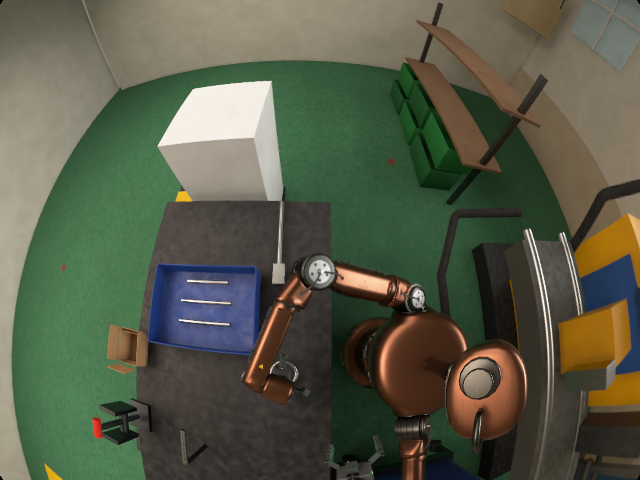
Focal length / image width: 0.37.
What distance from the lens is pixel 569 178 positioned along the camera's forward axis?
219.3 centimetres

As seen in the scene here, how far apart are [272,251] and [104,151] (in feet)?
11.744

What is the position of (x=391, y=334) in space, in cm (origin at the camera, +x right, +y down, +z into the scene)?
(23.2, 30.6, 71.3)

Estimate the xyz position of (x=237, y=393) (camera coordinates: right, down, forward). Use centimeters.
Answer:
(-33.3, 61.9, 78.9)

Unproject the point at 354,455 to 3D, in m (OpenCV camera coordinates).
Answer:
(0.252, 1.577, 1.239)

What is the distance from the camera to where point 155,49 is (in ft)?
8.686

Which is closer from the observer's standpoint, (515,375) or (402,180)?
(515,375)

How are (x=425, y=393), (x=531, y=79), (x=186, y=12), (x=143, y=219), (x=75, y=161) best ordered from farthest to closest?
(x=531, y=79) → (x=75, y=161) → (x=186, y=12) → (x=143, y=219) → (x=425, y=393)

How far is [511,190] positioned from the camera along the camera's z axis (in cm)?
242.1

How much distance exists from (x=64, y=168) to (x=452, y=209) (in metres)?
5.812

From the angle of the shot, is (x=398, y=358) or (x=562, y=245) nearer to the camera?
(x=398, y=358)

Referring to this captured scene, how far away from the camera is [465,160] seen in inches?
63.85

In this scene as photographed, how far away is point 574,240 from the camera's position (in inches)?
32.42

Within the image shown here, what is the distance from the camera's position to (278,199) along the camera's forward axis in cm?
183.9

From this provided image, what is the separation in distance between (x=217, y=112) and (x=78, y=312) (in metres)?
2.477

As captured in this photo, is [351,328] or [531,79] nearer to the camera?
[351,328]

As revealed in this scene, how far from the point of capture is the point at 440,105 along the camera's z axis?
1946mm

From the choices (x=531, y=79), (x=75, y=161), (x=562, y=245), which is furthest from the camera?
(x=531, y=79)

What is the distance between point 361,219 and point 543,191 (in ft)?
10.481

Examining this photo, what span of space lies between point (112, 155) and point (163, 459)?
3.587 m

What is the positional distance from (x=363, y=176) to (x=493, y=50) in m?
3.979

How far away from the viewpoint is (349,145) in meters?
2.458

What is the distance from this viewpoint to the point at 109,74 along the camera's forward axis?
9.008 ft
